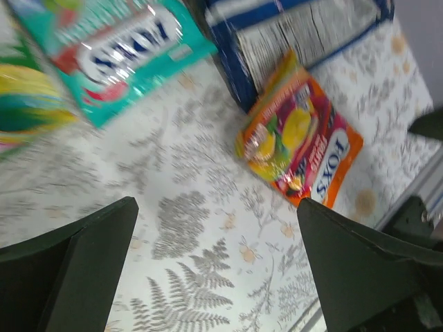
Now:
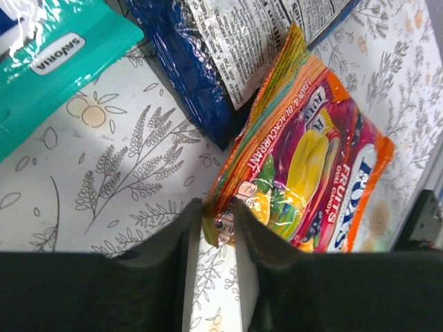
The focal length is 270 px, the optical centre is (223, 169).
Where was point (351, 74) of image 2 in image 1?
[343, 94]
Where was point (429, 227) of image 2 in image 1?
[417, 226]
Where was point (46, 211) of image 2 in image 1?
[159, 120]
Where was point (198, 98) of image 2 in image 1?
[238, 83]
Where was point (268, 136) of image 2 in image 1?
[275, 103]
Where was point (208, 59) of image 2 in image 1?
[245, 64]
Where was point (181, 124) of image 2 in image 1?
[227, 97]
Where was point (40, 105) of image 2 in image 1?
[170, 71]
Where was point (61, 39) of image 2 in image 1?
[183, 47]
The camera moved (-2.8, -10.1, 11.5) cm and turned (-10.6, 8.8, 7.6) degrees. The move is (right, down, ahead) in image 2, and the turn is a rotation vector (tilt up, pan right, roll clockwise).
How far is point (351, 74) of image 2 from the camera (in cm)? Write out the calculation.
Match in image 1: (343, 94)
Lens distortion: small
Without the rotation = (343, 94) rotated by (10.6, -8.8, -7.6) degrees = (289, 29)
Disparity in x = 289 - 351 = -62 px
Pixels from centre = 289 - 223 = 66 px
Depth = (focal length * move right - pixels from centre * move ahead) / disparity = (270 * (-2.8) - 66 * 11.5) / (-62) = (-756 - 759) / (-62) = -1515 / (-62) = 24.4 cm
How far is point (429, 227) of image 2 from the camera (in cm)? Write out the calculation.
Match in image 1: (417, 226)
Lens distortion: small
Without the rotation = (417, 226) rotated by (10.6, -8.8, -7.6) degrees = (360, 152)
Disparity in y = 152 - 227 = -75 px
Pixels from centre = 152 - 169 = -17 px
Depth = (focal length * move down - pixels from centre * move ahead) / disparity = (270 * (-10.1) - (-17) * 11.5) / (-75) = (-2727 - (-195.5)) / (-75) = -2531.5 / (-75) = 33.8 cm
